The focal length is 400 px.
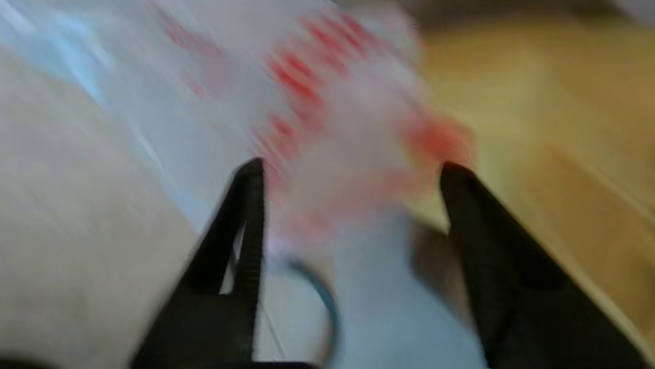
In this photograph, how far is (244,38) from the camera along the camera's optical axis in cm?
42.0

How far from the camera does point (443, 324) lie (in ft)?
2.027

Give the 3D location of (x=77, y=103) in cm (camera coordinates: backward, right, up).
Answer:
(-37.6, -24.2, 7.8)

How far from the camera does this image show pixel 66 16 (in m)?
0.358

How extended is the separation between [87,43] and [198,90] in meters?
0.107

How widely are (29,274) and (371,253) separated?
1.297 feet

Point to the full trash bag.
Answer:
(312, 88)

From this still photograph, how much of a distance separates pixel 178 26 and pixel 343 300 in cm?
39.2

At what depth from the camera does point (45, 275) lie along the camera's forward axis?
1.316 ft

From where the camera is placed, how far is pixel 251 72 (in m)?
0.430

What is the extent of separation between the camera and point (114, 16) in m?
0.371

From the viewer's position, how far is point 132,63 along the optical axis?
38.5 centimetres

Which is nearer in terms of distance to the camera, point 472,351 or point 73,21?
point 73,21

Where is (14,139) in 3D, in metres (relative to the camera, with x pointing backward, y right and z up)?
(-0.366, -0.295, 0.043)

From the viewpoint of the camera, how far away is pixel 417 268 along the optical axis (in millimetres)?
541

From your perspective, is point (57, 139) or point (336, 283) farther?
point (336, 283)

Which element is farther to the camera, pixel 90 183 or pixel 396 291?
pixel 396 291

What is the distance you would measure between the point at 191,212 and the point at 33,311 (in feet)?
0.626
